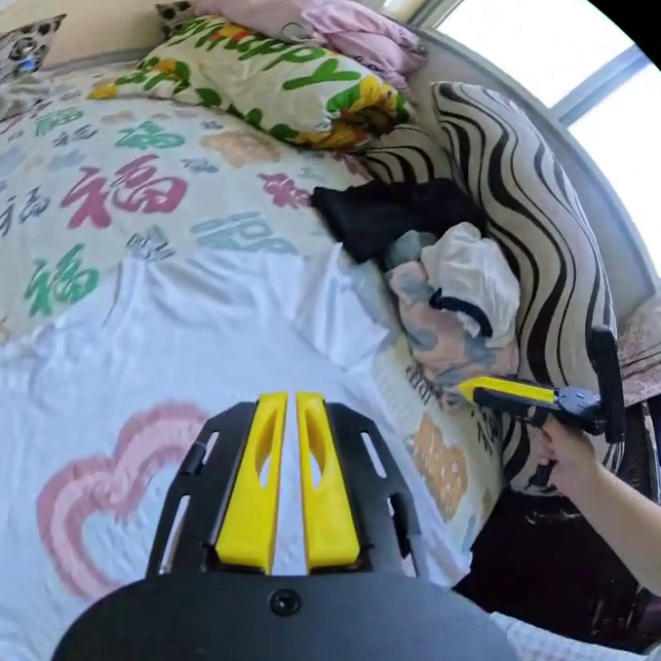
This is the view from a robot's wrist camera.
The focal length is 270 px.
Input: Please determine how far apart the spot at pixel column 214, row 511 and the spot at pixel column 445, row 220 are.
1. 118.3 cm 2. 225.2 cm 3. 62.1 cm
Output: 3. 62.1 cm
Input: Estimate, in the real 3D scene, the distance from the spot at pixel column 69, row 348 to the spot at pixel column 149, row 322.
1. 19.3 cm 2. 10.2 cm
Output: 2. 10.2 cm
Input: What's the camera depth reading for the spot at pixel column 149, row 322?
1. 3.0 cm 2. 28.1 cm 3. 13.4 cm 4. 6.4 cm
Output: 2. 28.1 cm
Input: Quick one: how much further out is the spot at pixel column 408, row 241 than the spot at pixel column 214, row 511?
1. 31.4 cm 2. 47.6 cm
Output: 2. 47.6 cm
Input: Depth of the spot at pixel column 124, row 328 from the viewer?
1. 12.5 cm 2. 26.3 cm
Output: 2. 26.3 cm
